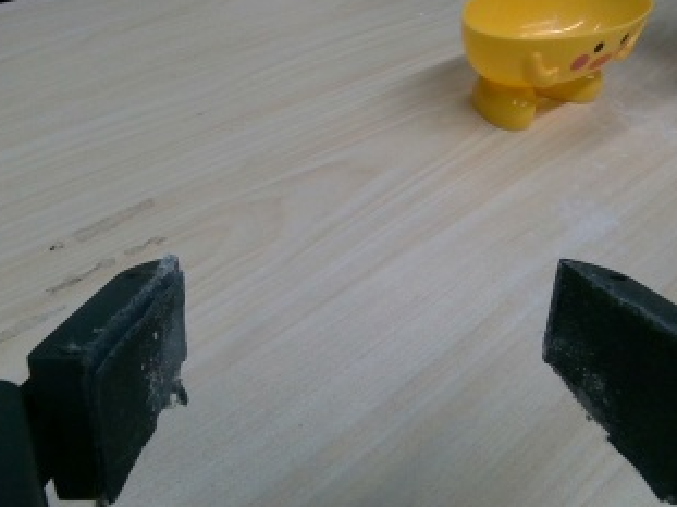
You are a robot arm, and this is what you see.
Operator: Depth check: which is nearer the camera, the point at (20, 331) or the point at (432, 231)? Answer in a sentence.
Robot: Between the point at (20, 331) and the point at (432, 231), the lens is nearest to the point at (20, 331).
Operator: Depth to the point at (286, 127), please. Answer in a sentence.
Robot: From the viewpoint of this photo, the point at (286, 127) is 28.4 cm away.
Operator: Distance from camera to the point at (155, 236) minus distance to the point at (469, 473): what is it? Answer in a sentence.
Robot: From the viewpoint, the point at (155, 236) is farther than the point at (469, 473) by approximately 6.5 cm.
Operator: please estimate depth for the point at (186, 85)
Answer in a sentence.
Robot: The distance from the camera to the point at (186, 85) is 31.1 cm.
